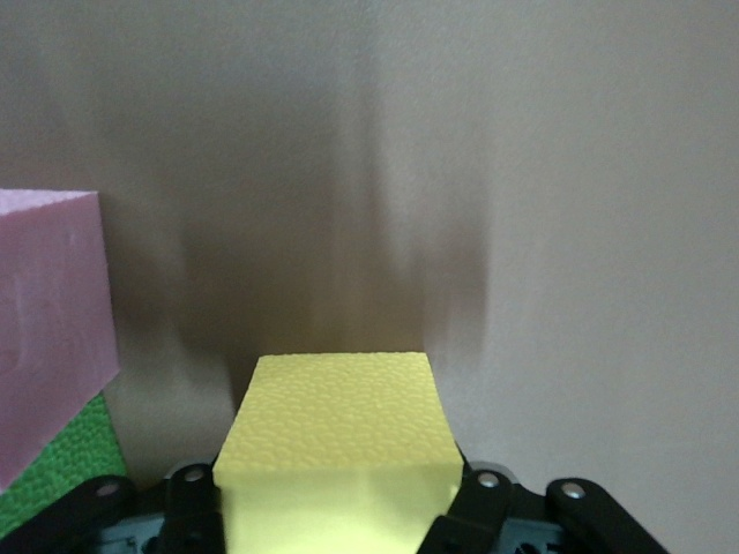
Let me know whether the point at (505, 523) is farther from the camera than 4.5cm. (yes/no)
Yes.
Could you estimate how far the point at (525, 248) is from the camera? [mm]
~154mm.
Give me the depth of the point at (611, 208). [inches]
~6.0in.
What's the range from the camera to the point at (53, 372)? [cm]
~11.9cm.
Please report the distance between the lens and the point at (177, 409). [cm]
~16.2cm.
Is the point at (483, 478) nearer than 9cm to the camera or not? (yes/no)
No.
